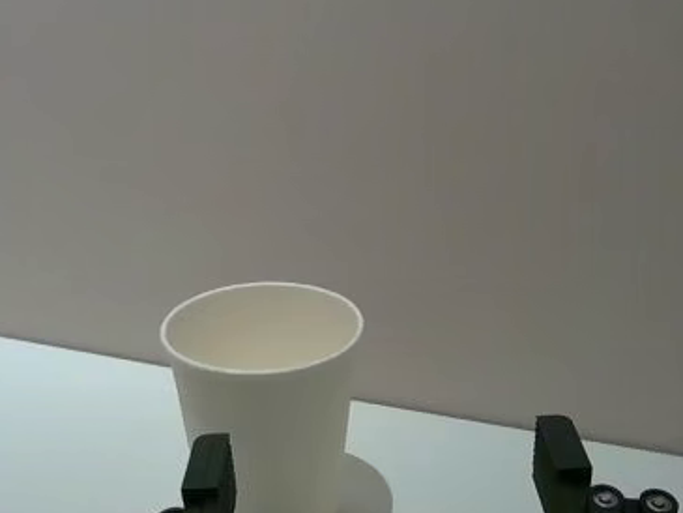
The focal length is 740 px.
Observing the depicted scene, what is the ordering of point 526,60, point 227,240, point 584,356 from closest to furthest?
point 526,60 < point 584,356 < point 227,240

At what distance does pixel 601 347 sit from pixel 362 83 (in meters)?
0.20

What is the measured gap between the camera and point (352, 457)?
43.7 cm

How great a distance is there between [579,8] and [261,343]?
9.08 inches

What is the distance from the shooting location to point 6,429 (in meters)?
0.47

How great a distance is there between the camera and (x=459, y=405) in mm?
467

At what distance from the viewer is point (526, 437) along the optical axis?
450 mm

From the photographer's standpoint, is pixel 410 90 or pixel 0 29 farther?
pixel 0 29

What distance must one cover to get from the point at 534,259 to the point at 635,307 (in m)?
0.06

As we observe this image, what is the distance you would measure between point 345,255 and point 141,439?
16.7 centimetres

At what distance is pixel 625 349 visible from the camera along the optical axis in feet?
1.37

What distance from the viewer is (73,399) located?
0.49 meters

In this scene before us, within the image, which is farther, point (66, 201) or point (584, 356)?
point (66, 201)

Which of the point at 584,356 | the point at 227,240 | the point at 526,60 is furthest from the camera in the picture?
the point at 227,240

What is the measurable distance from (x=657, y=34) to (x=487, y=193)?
0.12 meters

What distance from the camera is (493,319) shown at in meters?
0.44

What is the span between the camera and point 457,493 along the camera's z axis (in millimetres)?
408

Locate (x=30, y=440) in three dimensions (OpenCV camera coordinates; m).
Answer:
(-0.189, 0.112, 0.457)

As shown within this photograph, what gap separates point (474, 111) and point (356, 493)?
21.8 cm

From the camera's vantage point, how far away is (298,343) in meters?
0.38

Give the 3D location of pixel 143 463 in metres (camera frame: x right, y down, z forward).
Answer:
(-0.115, 0.120, 0.436)

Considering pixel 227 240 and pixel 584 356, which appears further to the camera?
pixel 227 240

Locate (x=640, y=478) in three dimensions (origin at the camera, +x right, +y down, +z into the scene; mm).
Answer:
(171, 126, 416)
